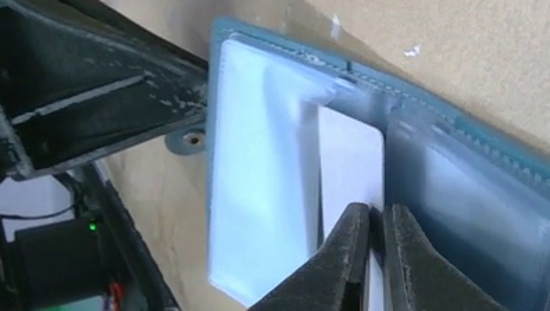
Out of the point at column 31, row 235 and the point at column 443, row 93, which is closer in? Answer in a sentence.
Between the point at column 31, row 235 and the point at column 443, row 93, the lens is nearest to the point at column 443, row 93.
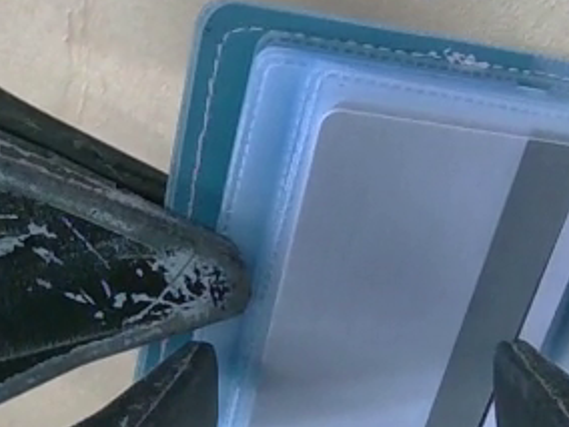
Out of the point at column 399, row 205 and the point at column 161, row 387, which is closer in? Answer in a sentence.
Between the point at column 399, row 205 and the point at column 161, row 387, the lens is nearest to the point at column 161, row 387.
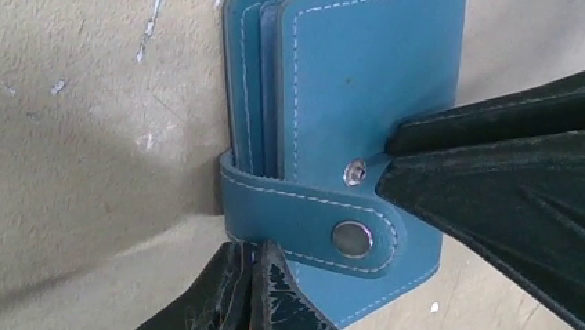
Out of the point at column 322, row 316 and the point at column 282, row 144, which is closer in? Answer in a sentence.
Between the point at column 322, row 316 and the point at column 282, row 144, the lens is nearest to the point at column 322, row 316.
